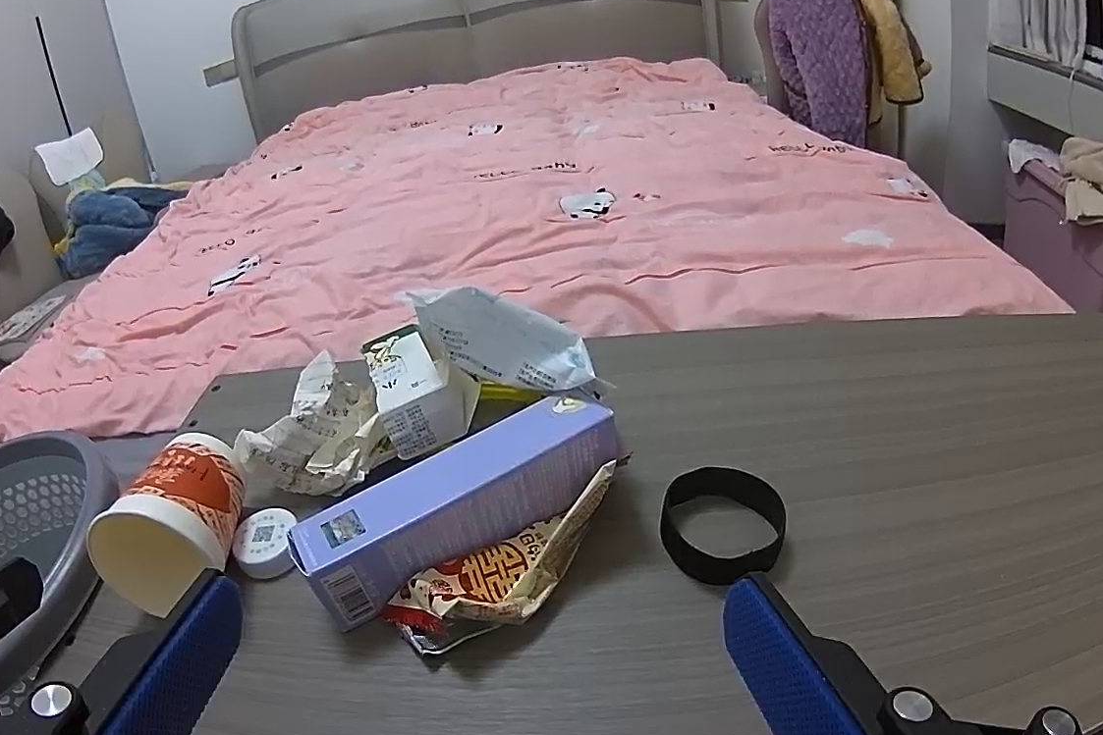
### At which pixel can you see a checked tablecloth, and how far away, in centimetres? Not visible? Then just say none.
none

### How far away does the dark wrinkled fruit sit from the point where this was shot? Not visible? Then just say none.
none

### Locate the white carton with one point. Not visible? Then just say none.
(x=415, y=389)

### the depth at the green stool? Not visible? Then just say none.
none

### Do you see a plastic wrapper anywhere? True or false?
True.

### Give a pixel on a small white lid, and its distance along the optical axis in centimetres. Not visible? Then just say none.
(x=265, y=543), 28.2 centimetres

